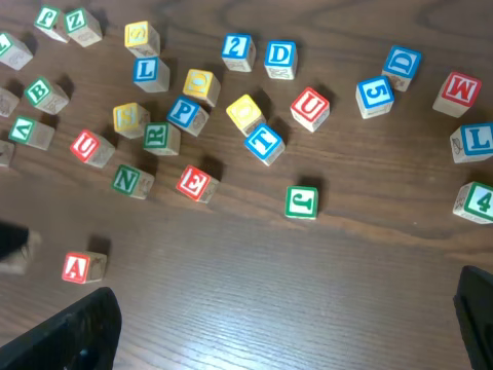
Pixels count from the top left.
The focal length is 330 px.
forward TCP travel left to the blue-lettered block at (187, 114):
294 mm
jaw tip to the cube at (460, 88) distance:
316 mm
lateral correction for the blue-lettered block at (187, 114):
100 mm left
